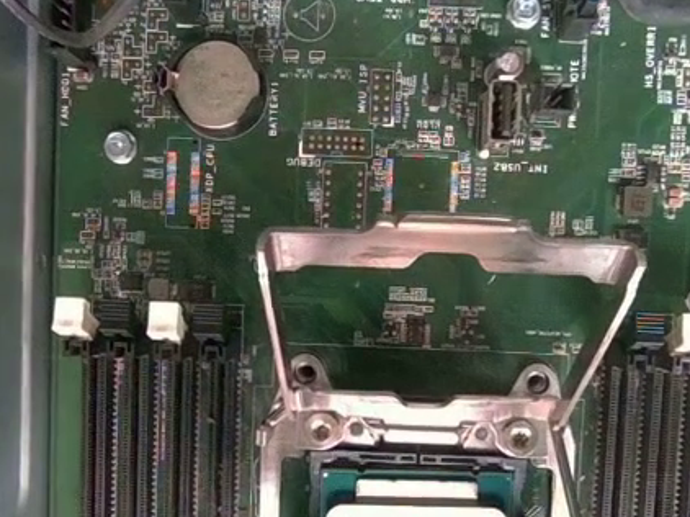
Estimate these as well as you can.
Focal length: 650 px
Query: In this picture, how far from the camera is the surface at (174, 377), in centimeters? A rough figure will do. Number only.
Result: 15
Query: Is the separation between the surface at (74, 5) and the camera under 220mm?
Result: Yes.
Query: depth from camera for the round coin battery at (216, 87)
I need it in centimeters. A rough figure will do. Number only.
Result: 15
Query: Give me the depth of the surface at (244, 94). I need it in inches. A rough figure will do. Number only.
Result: 6
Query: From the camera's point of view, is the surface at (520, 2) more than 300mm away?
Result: No.
